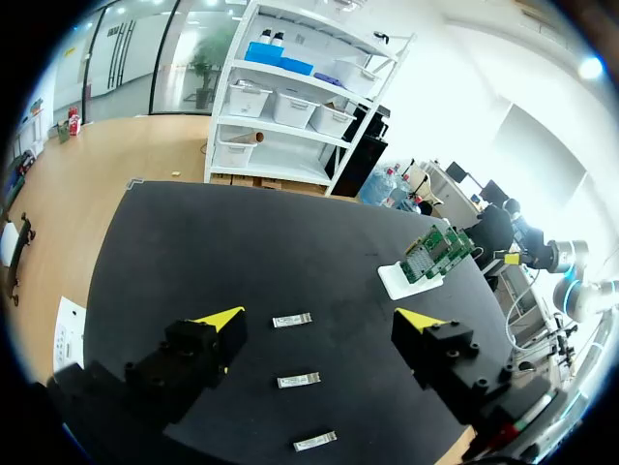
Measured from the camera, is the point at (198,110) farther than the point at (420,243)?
Yep.
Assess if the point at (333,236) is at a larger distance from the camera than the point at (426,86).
Nope.
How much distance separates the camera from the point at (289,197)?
47.2 centimetres.
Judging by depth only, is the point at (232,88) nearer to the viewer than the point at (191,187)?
Nope.
